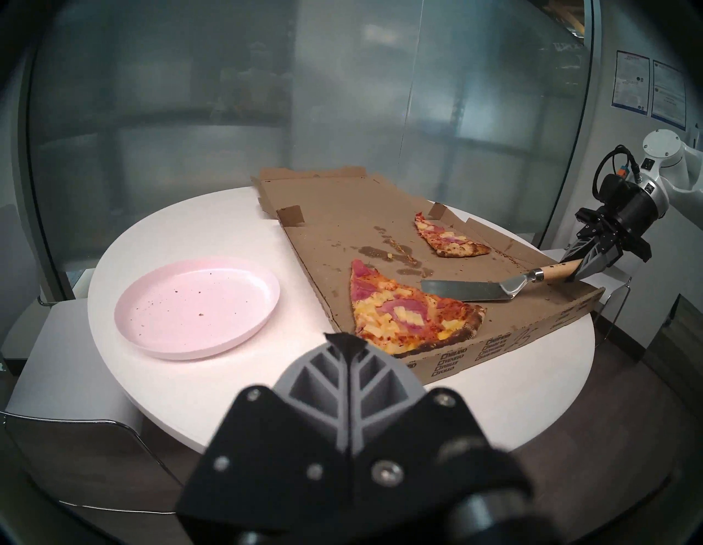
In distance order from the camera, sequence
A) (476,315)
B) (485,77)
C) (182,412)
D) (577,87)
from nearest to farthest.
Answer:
(182,412), (476,315), (485,77), (577,87)

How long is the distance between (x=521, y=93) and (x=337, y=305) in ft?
4.800

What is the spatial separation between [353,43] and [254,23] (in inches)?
13.00

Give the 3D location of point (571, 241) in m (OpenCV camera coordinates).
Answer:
(1.436, -0.192, 1.549)

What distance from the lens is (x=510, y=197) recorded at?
4.674 ft

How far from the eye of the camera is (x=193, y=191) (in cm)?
86.9

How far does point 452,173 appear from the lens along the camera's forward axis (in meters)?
1.212

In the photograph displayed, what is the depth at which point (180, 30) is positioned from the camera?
1.990 ft

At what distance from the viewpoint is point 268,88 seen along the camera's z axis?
0.796 metres

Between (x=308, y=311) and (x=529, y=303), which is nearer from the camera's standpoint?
(x=308, y=311)

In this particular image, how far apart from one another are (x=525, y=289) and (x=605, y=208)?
0.570 feet

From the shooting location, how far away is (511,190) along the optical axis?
4.598ft

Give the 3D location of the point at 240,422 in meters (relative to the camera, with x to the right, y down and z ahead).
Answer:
(-0.028, 0.039, 0.064)

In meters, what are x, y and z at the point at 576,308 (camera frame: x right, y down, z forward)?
(0.305, 0.050, 0.318)

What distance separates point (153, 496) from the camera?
0.625 metres

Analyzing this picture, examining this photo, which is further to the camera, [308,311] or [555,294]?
[555,294]

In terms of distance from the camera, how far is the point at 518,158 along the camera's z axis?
1307 millimetres

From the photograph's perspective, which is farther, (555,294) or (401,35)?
(401,35)

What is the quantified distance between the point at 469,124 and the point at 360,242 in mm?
988

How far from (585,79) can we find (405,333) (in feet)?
6.688

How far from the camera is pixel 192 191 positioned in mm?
868

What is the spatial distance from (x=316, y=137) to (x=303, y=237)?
0.594m

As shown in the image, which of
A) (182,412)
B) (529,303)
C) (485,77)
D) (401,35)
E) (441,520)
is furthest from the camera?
(485,77)
